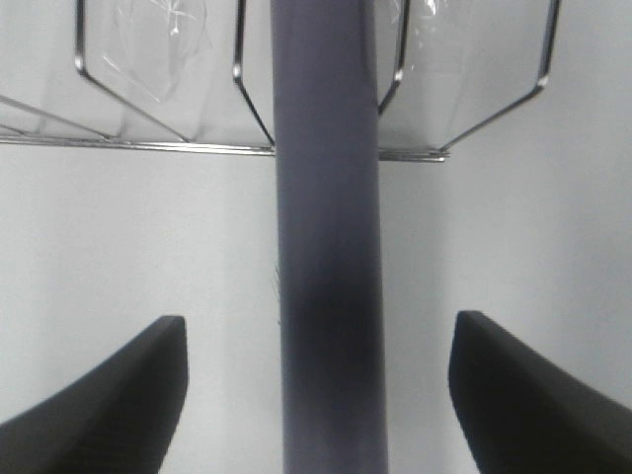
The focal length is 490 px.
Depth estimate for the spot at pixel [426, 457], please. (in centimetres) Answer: 22.6 centimetres
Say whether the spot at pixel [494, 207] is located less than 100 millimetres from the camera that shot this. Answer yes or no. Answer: no
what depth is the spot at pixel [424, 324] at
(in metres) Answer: 0.220 metres
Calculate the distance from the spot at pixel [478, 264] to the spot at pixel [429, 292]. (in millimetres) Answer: 25 millimetres
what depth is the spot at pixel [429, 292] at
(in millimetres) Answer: 219 millimetres
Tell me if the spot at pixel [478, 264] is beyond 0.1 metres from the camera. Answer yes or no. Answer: yes
